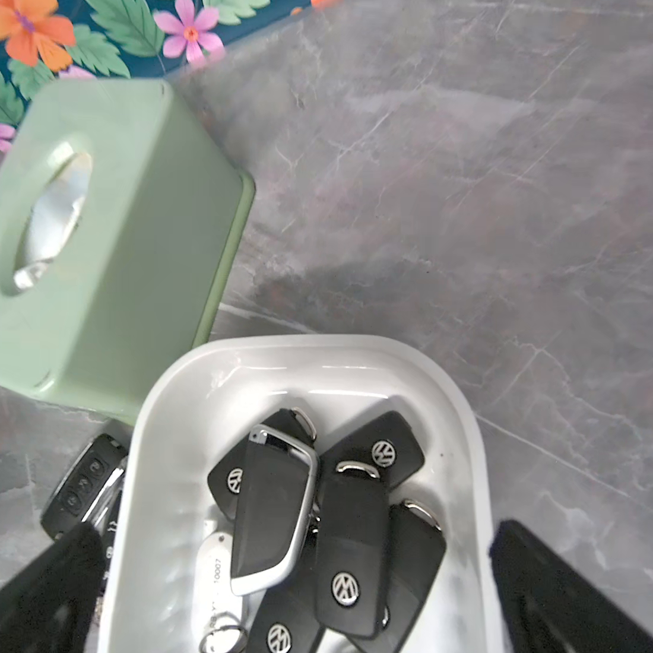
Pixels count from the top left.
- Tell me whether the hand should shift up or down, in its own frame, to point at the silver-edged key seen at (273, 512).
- down
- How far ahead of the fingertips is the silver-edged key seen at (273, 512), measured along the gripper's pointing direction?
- approximately 8.0 centimetres
